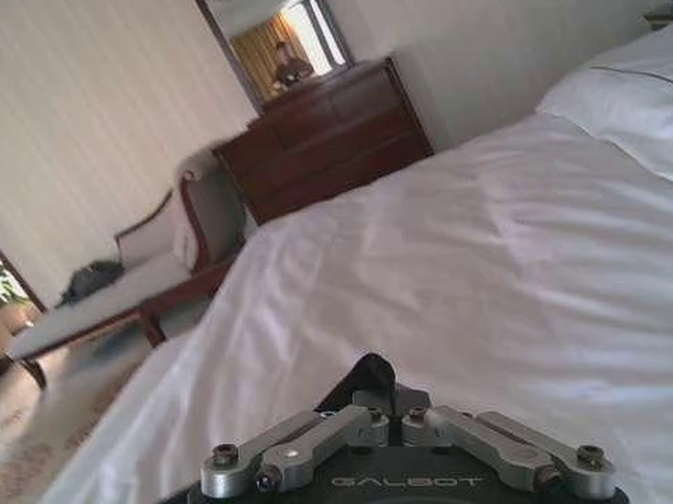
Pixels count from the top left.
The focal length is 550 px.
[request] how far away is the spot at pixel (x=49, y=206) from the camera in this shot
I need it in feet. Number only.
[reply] 13.0
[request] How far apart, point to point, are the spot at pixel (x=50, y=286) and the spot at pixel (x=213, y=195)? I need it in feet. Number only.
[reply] 6.0
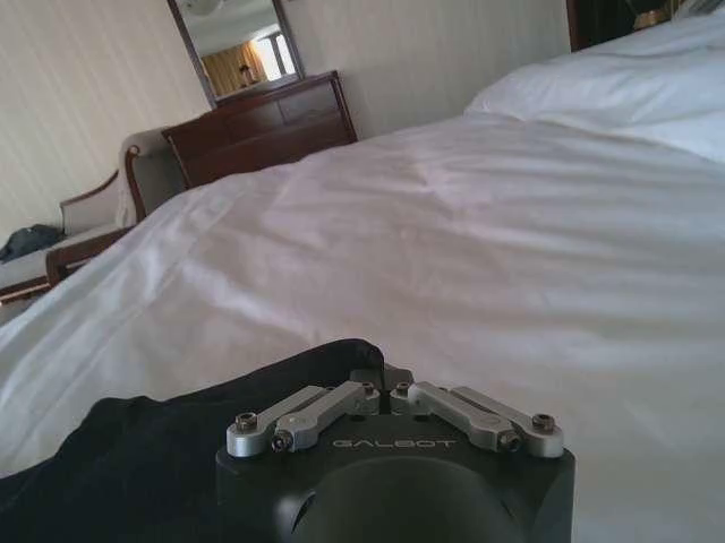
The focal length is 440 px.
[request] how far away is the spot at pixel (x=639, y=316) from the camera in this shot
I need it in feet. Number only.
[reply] 0.9
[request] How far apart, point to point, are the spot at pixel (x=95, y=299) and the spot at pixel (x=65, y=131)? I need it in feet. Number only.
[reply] 10.5
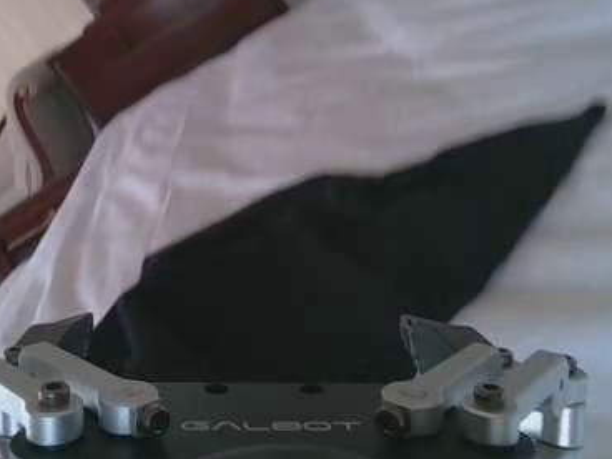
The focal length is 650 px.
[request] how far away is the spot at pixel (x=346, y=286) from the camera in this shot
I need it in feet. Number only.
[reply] 1.6
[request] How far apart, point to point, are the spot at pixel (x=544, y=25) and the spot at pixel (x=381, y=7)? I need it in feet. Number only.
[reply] 1.5
